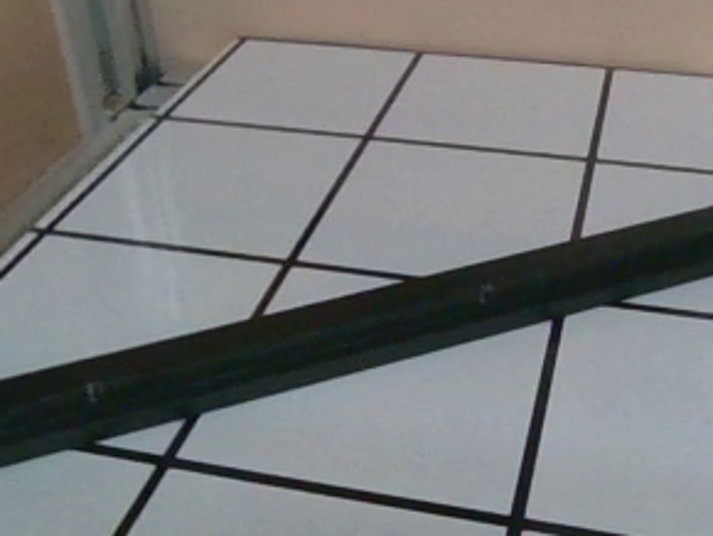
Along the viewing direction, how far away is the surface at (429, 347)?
~309mm
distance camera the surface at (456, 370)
~302mm
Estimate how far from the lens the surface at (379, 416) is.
~288mm
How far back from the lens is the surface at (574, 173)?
~398mm
